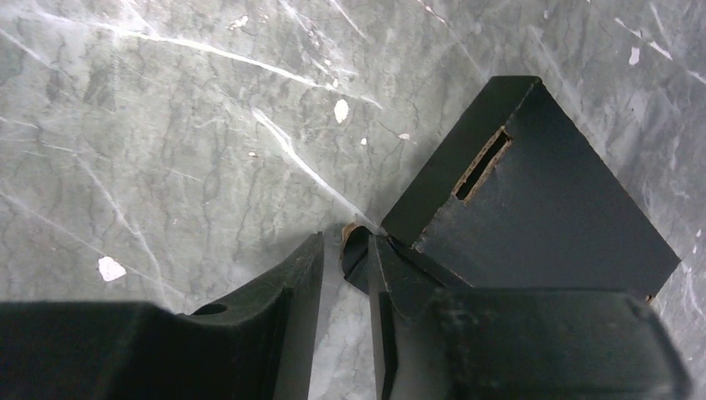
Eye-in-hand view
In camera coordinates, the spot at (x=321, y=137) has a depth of 14.3 cm.
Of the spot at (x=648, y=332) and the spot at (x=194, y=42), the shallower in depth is the spot at (x=648, y=332).
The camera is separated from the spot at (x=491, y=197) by 13.2 cm.
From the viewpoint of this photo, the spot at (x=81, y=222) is 12.9 cm away.
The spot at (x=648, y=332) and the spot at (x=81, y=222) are 16.0 cm apart.
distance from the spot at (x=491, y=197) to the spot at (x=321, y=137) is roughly 6.8 cm
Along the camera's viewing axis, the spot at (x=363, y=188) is 15.3 cm out.
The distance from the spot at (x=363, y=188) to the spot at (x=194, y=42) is 8.2 cm.
